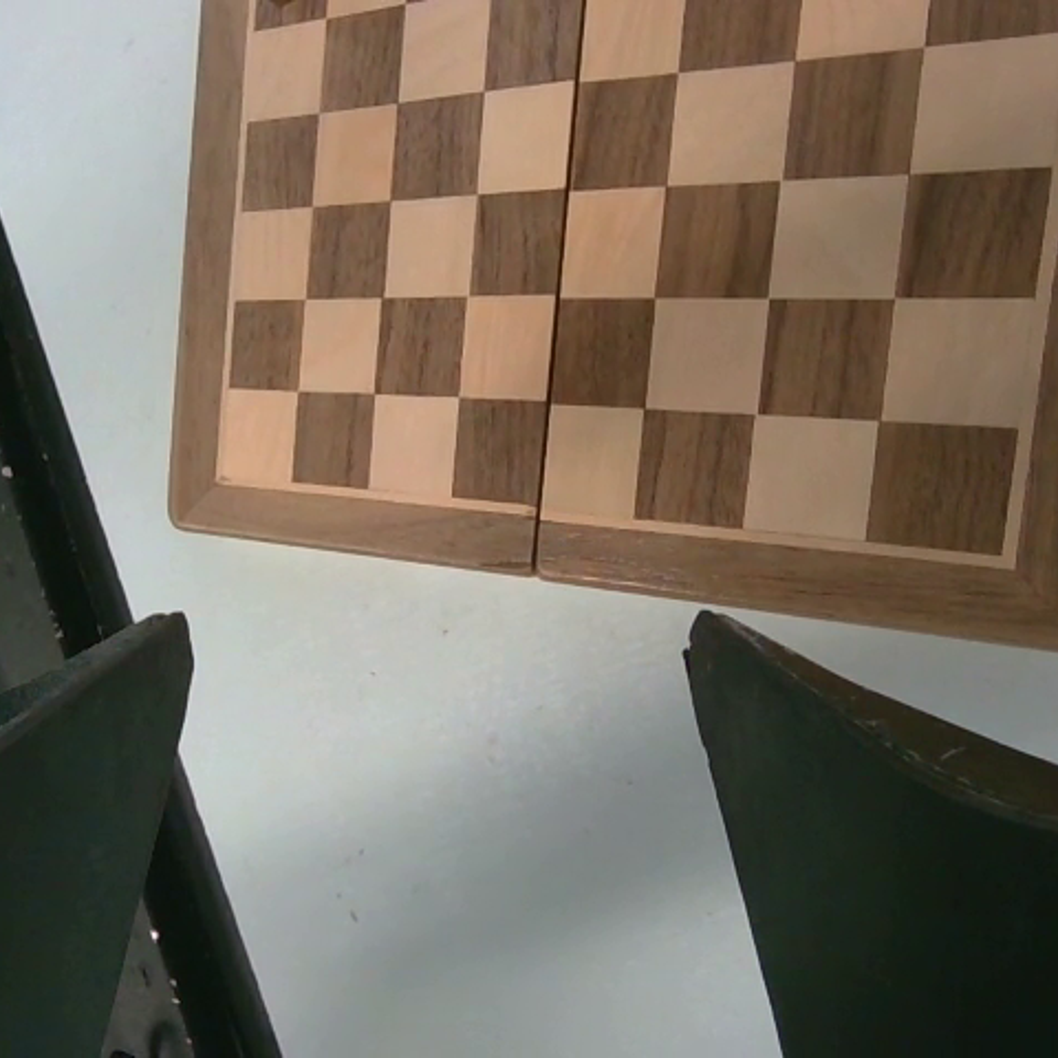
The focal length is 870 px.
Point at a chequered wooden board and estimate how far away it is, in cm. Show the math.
Location: (814, 219)
Edges: (567, 239), (1050, 284)
Apparent span = sqrt((1050 - 567)^2 + (284 - 239)^2) = 485 px
True span ≈ 11.8 cm
Distance from the camera = focal length * true span / apparent span = 870 * 11.8 / 485 = 21.2 cm
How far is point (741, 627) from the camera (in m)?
0.130
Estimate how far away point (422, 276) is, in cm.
26.6
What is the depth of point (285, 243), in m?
0.287
